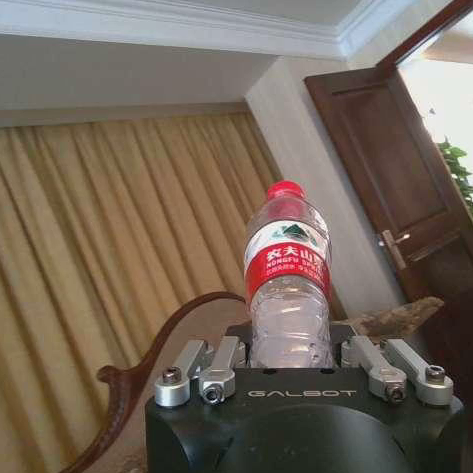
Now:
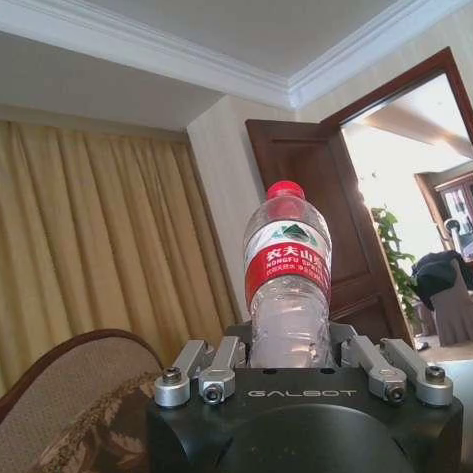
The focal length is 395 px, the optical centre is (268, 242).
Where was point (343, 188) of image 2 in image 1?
[408, 128]
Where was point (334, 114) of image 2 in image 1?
[389, 54]
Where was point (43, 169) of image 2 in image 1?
[127, 160]
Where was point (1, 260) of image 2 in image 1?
[111, 246]
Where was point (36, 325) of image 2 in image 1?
[149, 298]
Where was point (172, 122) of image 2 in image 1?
[230, 94]
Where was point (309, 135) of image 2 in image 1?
[367, 81]
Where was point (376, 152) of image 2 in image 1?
[438, 86]
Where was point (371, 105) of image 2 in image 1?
[428, 37]
